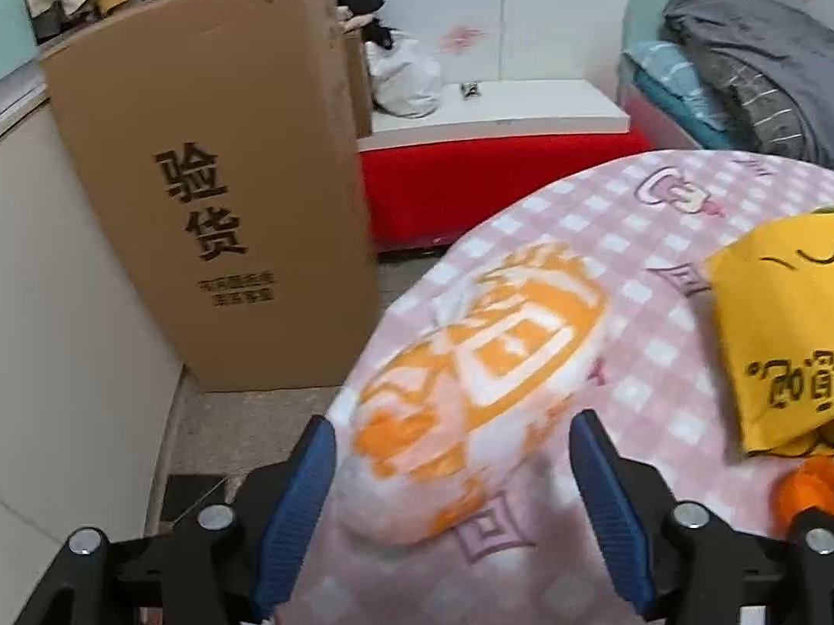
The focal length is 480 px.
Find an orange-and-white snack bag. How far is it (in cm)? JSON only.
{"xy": [477, 397], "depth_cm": 10.8}
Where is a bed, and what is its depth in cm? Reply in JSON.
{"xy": [808, 96], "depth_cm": 69.9}
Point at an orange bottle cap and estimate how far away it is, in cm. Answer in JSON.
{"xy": [818, 489], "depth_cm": 11.5}
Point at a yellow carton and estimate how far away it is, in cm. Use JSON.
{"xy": [805, 327], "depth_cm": 12.7}
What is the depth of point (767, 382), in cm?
13.1
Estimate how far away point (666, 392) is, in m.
0.158
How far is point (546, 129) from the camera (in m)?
1.083
